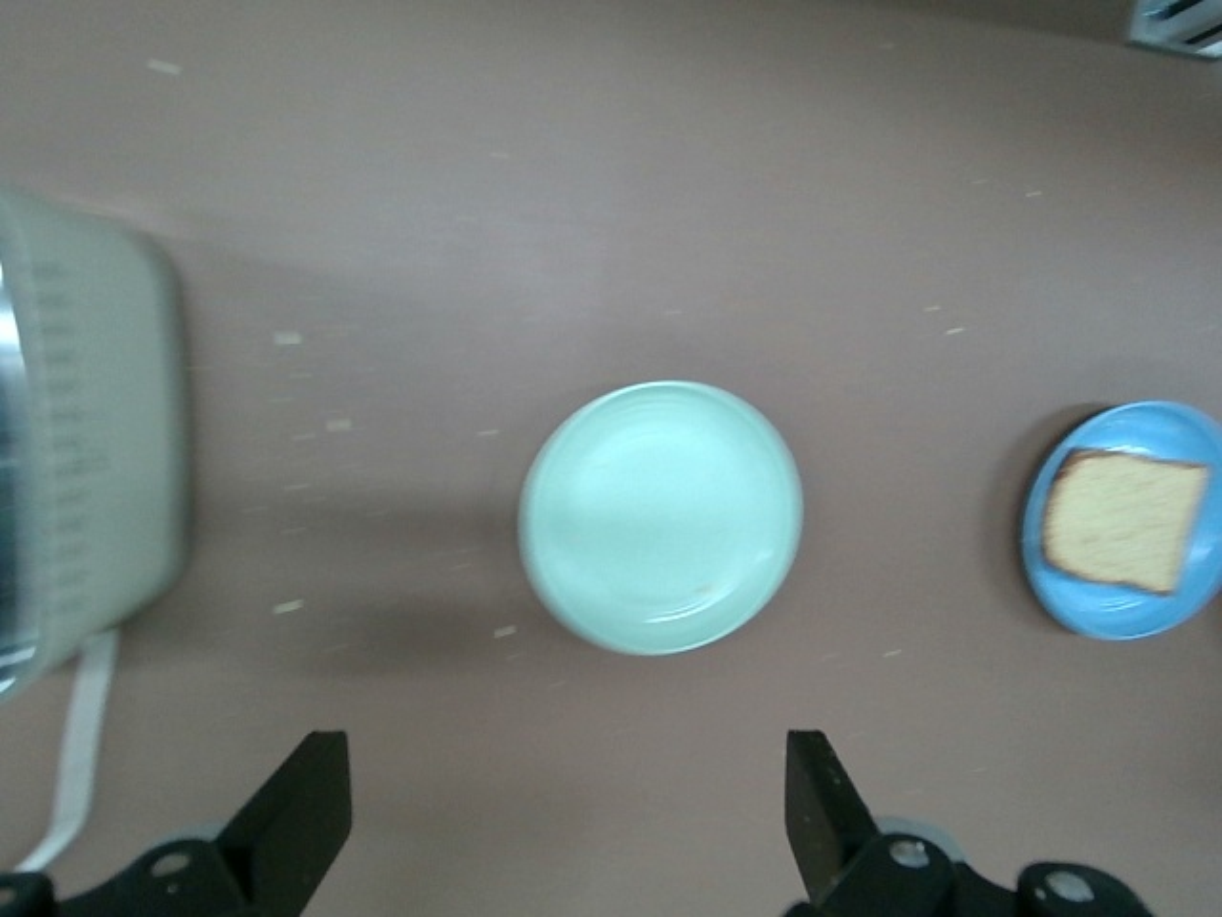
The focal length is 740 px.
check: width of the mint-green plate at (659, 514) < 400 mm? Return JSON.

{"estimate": true}

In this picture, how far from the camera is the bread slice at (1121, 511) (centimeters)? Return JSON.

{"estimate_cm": 58.4}

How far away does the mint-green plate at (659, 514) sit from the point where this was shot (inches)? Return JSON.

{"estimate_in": 21.5}

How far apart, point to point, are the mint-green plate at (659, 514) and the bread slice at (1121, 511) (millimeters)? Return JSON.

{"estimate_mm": 373}

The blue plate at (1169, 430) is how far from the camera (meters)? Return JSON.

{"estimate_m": 0.606}

